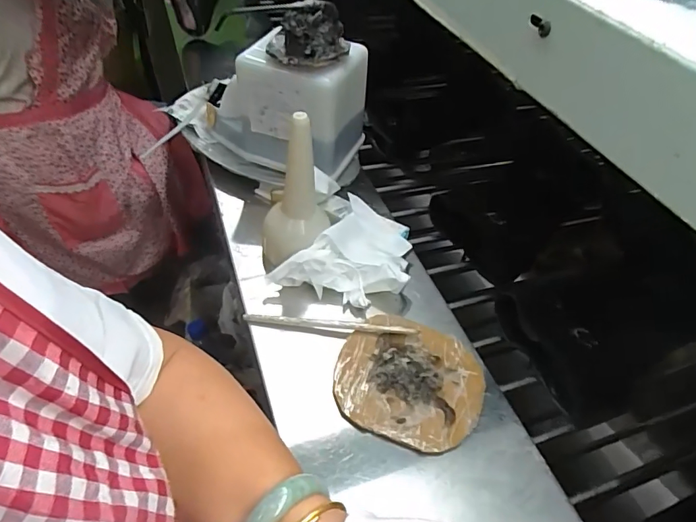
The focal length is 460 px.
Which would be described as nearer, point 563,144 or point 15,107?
point 563,144

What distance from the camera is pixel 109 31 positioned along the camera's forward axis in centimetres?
96.6

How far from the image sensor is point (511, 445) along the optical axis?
1.521 ft

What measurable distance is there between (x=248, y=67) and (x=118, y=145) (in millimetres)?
494

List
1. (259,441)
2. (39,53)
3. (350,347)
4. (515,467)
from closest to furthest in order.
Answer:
(259,441) < (515,467) < (350,347) < (39,53)

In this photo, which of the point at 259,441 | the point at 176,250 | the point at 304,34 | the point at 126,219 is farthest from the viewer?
the point at 176,250

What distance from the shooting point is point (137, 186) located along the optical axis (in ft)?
3.29

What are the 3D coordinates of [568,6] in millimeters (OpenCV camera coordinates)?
(176, -203, 370)

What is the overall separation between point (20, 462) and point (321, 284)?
388mm

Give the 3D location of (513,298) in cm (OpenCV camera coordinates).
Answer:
(19.9, 4.5, 55.7)

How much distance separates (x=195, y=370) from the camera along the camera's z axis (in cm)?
35.2

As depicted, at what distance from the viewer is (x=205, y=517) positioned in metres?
0.28

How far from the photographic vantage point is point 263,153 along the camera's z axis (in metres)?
0.71

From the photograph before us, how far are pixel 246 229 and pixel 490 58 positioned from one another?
0.42m

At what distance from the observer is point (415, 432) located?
1.481 feet

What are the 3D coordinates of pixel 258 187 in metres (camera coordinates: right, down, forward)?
(-0.131, -0.108, 0.680)

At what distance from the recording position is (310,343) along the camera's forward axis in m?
0.93

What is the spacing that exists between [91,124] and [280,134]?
19.35 inches

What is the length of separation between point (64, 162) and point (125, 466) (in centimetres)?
84.1

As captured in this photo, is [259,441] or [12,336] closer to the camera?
[12,336]

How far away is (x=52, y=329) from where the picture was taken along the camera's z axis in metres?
0.20

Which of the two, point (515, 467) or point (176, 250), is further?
point (176, 250)

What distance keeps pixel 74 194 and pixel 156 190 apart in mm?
171
